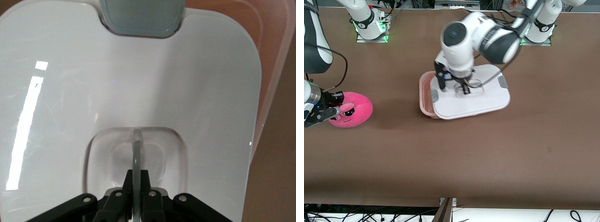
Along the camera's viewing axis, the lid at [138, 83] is 17.0 cm out.
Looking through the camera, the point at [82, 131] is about 17.2 cm away.
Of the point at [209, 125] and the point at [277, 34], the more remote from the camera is the point at [277, 34].
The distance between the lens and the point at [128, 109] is 17.3 cm.
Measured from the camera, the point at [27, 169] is 16.6 cm away.
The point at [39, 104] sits 16.0 cm from the camera.
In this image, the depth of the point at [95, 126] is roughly 17.2 cm.
